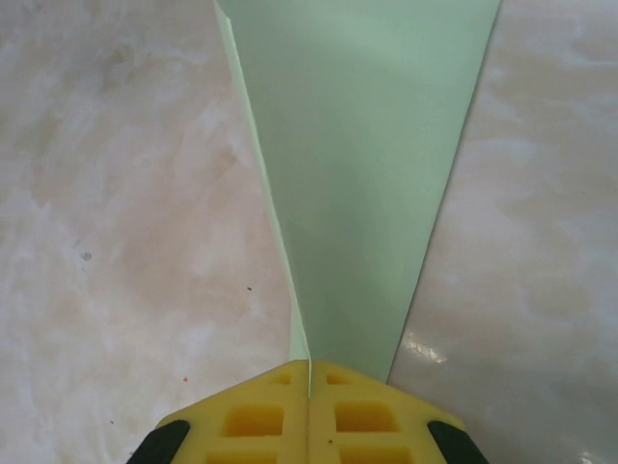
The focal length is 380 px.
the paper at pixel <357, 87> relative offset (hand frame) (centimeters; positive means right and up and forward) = 1.6, 6.2, 7.2
